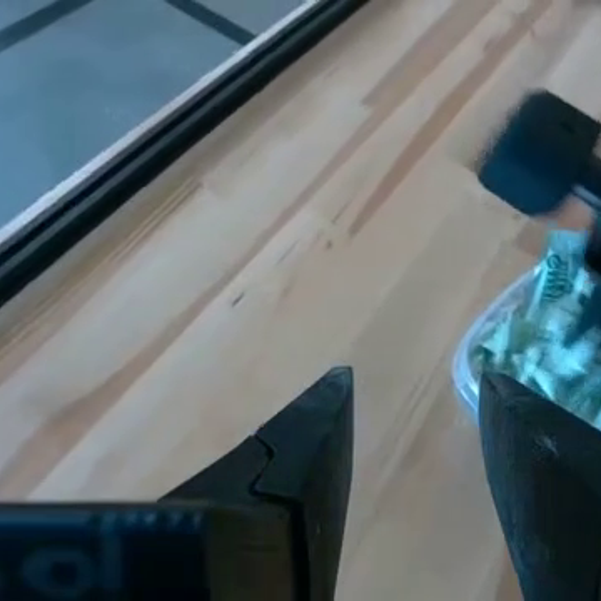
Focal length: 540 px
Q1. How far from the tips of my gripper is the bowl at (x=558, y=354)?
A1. approximately 209 millimetres

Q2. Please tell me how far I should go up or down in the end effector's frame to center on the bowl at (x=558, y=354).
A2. 71 millimetres down

